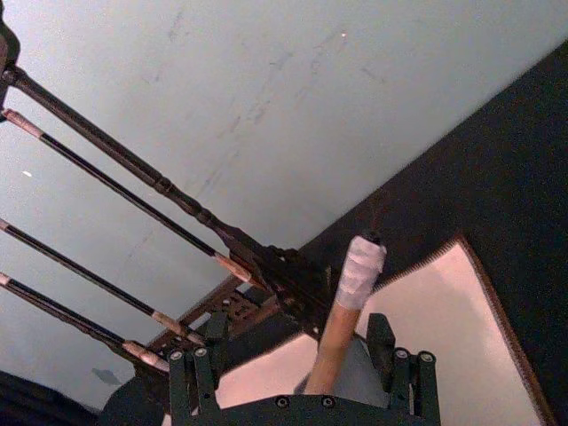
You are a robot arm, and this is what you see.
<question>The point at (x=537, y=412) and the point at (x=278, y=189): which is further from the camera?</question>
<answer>The point at (x=278, y=189)</answer>
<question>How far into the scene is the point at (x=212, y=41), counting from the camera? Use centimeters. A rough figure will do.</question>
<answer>36 centimeters</answer>
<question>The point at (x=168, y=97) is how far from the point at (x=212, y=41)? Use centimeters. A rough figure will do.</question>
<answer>8 centimeters</answer>
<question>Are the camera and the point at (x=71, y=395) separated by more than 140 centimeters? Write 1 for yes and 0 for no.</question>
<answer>0</answer>
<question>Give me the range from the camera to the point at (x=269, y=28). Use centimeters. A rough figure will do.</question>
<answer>34 centimeters</answer>
